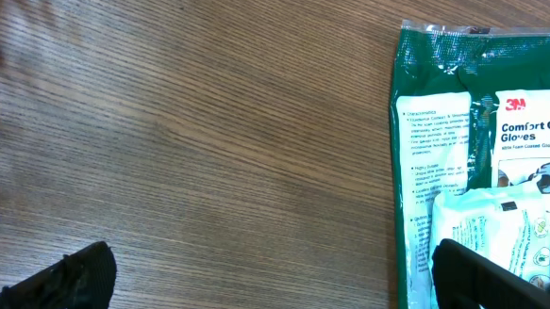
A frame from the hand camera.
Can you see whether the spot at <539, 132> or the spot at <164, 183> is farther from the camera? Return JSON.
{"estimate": "spot at <539, 132>"}
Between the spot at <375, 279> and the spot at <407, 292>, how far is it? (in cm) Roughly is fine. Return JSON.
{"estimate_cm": 2}
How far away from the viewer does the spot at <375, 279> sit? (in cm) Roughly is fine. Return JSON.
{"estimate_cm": 21}
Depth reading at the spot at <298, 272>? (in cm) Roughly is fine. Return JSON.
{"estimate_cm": 20}
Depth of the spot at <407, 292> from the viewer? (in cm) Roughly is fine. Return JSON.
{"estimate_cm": 21}
